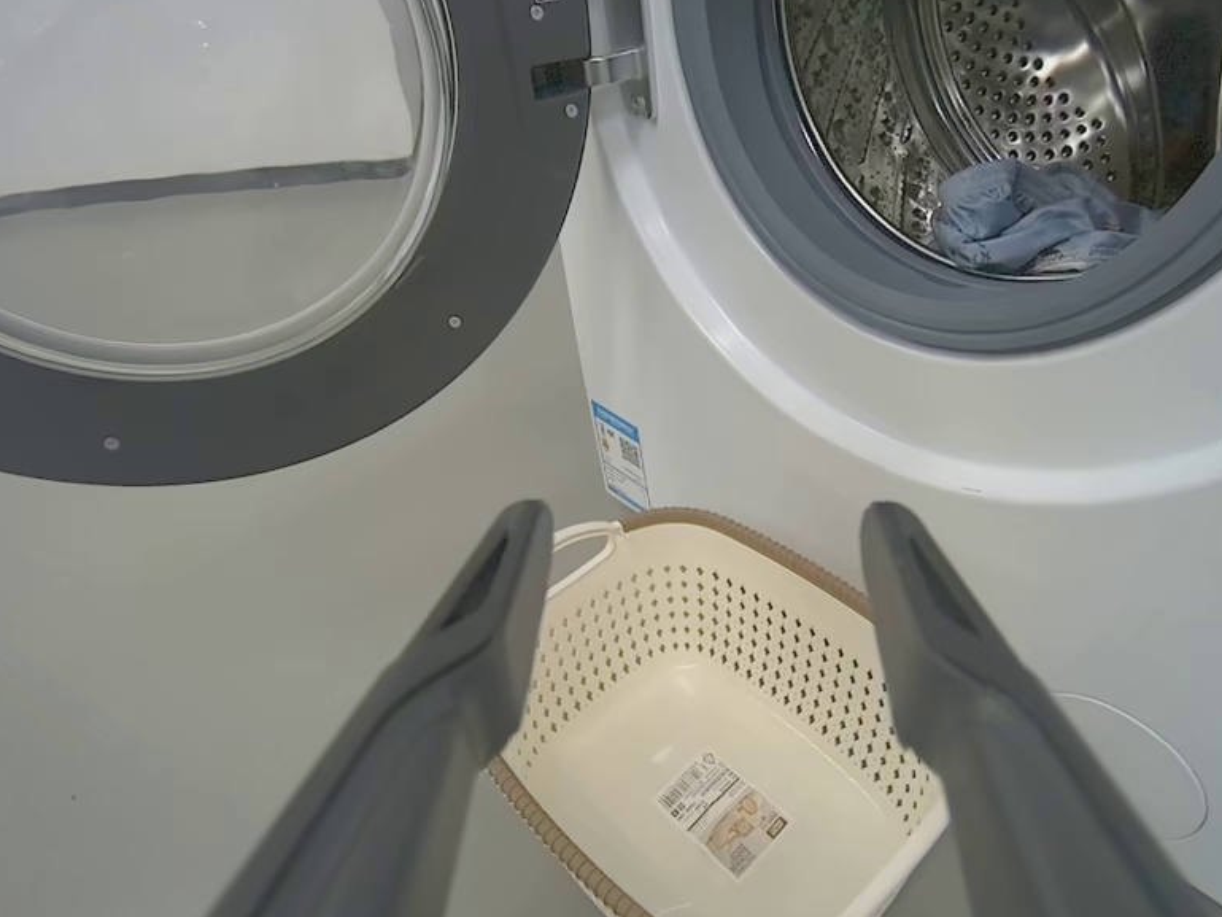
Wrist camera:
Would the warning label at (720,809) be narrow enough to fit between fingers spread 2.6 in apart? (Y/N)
Y

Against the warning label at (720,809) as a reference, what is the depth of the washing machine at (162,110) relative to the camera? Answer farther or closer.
Closer

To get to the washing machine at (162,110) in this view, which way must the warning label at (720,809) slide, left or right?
Left

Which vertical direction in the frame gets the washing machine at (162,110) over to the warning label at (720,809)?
Down

